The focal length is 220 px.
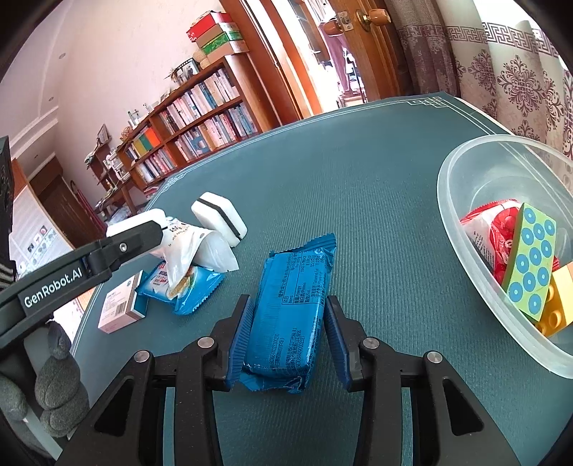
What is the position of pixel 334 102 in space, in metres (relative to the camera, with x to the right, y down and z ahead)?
(0.636, -1.890, 2.497)

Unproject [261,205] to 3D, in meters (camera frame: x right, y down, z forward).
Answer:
(-0.030, -0.043, 0.256)

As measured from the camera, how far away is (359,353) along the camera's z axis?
0.237 feet

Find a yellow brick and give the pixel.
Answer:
(559, 305)

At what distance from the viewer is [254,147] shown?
418mm

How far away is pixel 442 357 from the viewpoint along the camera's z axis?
6.0 centimetres

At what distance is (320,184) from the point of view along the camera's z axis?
0.785 ft

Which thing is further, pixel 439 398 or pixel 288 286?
pixel 288 286

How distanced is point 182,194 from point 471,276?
0.477m

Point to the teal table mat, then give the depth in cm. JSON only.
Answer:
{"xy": [358, 179], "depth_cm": 21.7}

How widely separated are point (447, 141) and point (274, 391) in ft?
1.042

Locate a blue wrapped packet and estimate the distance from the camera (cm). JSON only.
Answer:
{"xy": [290, 315], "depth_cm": 10.8}

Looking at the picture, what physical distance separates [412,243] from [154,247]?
185mm

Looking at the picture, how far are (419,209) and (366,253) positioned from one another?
6.4 cm

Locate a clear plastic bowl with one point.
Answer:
[451,215]

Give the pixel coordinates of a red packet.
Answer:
(491, 229)

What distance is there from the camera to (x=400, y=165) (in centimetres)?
20.7

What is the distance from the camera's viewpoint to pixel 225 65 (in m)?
0.840

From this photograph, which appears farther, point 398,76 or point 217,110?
point 217,110

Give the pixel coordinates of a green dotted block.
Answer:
(530,262)

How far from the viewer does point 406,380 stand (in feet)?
0.202

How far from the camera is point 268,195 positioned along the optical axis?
0.875ft

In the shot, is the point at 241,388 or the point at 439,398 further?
the point at 241,388
